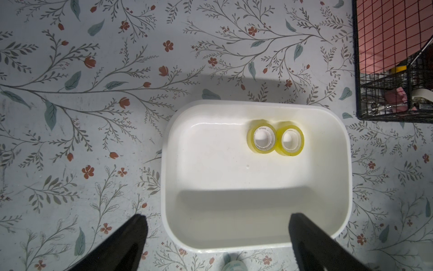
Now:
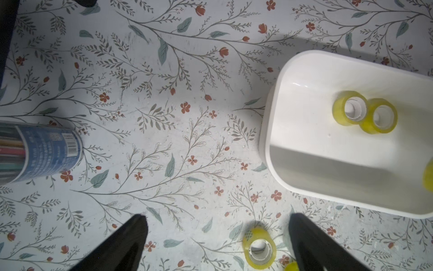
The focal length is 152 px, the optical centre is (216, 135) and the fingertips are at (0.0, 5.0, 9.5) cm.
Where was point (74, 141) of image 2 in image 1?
out of view
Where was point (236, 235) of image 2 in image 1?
out of view
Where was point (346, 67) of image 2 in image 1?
[238, 108]
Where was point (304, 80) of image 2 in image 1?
[209, 119]
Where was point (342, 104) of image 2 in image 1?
[251, 135]
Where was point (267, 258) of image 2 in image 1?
out of view
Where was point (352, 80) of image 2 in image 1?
[253, 113]
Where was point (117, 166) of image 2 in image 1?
[10, 261]
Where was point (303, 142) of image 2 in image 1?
[221, 180]
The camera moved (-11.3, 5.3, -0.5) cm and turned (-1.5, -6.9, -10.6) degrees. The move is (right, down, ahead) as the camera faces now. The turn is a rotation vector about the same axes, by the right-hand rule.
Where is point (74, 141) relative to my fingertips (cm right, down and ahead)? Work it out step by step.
Match in image 1: out of view, so can't triangulate
Estimated depth ≈ 22.6 cm
Right of the camera = (x - centre x) × depth / focal length = (74 - 216) × 22.6 / 152 = -21.1 cm
Down from the camera = (y - centre y) × depth / focal length = (141 - 135) × 22.6 / 152 = 0.9 cm
From the fingertips = (right, down, depth) - fingertips = (-21.1, 0.9, 22.6) - (0.0, 5.0, 9.5) = (-21.1, -4.1, 13.1) cm
Would the fingertips close on that exact spot? no
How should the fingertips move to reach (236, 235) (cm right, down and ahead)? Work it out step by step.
Match in image 1: out of view, so can't triangulate
Estimated depth ≈ 24.5 cm
Right of the camera ≈ 3.2 cm
Down from the camera ≈ 15.2 cm
From the fingertips = (right, down, depth) - fingertips = (3.2, 15.2, 24.5) - (0.0, 5.0, 9.5) = (3.2, 10.2, 15.0) cm
Would the fingertips close on that exact spot? no
